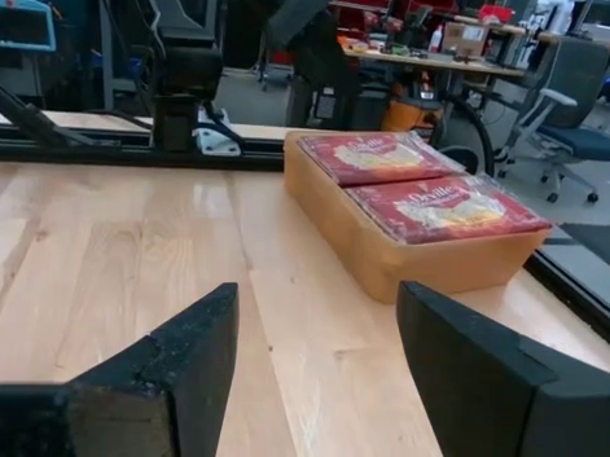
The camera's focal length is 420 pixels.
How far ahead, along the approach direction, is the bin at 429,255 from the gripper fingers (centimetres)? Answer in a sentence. Projected onto the approach axis, the distance from the fingertips to the bin at 429,255 comes to 21 cm.
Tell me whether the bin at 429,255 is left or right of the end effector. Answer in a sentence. Relative to my fingers, the bin at 429,255 is on my right.
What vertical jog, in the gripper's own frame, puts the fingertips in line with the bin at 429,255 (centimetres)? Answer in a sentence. For the arm to point straight at the bin at 429,255, its up/down shift in the tool frame is 9 cm down.
